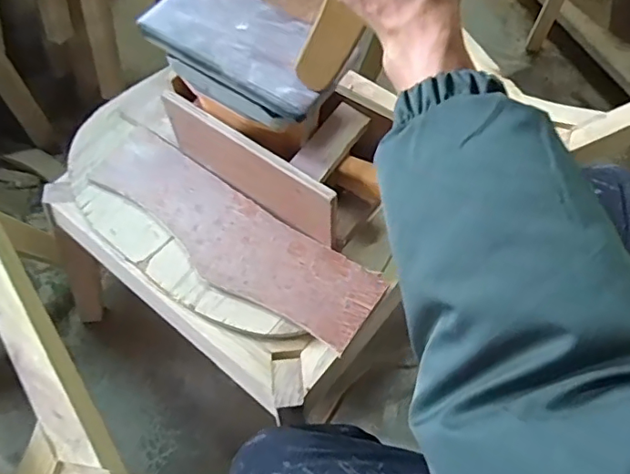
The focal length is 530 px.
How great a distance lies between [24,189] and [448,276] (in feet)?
3.98

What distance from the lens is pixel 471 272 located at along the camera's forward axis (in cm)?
25.9

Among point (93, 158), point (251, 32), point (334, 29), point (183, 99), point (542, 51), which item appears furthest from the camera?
point (542, 51)

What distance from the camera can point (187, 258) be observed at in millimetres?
643

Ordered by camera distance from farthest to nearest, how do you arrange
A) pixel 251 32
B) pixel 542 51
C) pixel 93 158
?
pixel 542 51, pixel 93 158, pixel 251 32

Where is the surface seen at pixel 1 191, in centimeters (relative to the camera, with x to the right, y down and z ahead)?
(-72.3, -10.4, 122.2)

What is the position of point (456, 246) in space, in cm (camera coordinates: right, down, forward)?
(7.1, 0.5, 26.6)

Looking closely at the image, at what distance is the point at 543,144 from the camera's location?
0.900ft

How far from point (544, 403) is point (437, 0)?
240mm

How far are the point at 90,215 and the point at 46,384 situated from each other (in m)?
0.21

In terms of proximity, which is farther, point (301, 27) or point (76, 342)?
point (76, 342)

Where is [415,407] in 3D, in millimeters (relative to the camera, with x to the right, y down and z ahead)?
(53, 90, 278)

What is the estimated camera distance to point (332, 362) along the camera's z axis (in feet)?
1.94

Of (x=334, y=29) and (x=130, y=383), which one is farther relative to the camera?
(x=130, y=383)

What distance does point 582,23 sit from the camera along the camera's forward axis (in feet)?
4.23

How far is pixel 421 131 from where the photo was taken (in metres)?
0.29

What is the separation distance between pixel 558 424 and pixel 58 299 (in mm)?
1046

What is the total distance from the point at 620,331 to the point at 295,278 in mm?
413

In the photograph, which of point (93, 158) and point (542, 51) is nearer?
point (93, 158)

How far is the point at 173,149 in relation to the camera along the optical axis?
0.71 metres

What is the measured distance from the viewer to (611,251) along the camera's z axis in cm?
25.6

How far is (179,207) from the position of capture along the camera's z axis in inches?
26.23

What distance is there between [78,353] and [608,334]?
0.97 m
